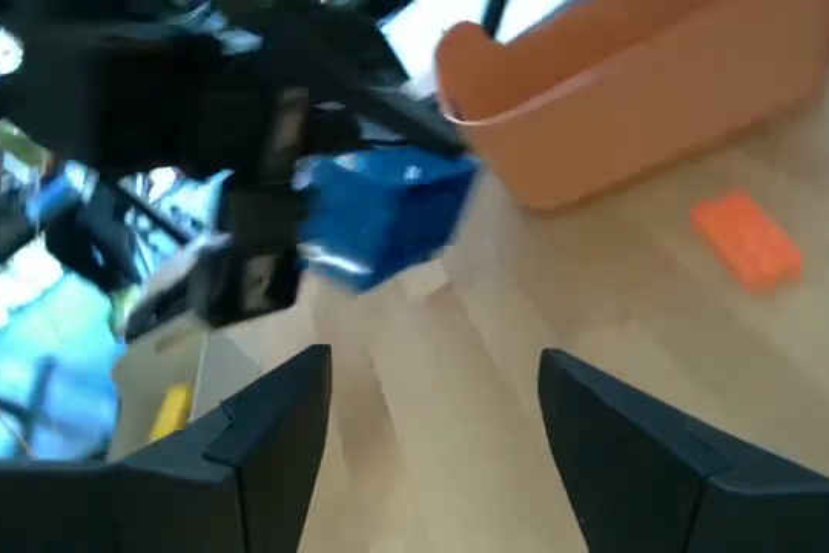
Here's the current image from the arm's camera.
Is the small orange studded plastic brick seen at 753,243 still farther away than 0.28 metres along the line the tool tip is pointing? no
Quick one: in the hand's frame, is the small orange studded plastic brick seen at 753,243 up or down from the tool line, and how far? 0.030 metres down
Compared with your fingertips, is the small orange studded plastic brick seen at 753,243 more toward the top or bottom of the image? top
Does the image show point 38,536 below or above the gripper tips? below
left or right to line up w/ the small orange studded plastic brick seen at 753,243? right
